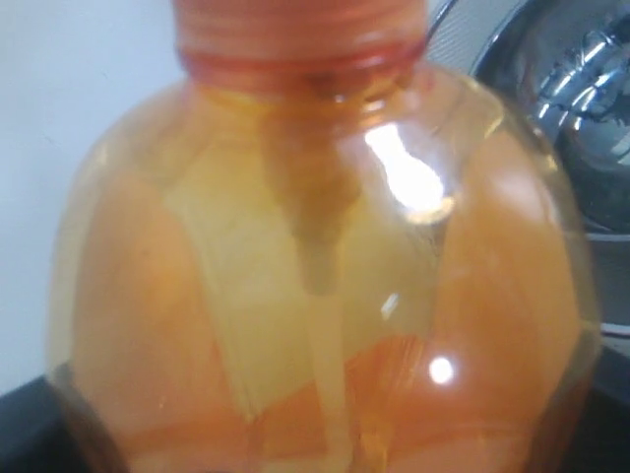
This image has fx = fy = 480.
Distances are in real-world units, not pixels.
The segment joining point column 42, row 211 and point column 58, row 59 has a length of twelve centimetres.
Of point column 15, row 315 and point column 31, row 91, the more remote from the camera is point column 15, row 315.
The image puts point column 31, row 189 at a depth of thirty-seven centimetres.
Measured point to point, point column 31, row 189 and point column 41, row 66 are nine centimetres apart.
The camera is separated from point column 42, row 211 by thirty-eight centimetres.
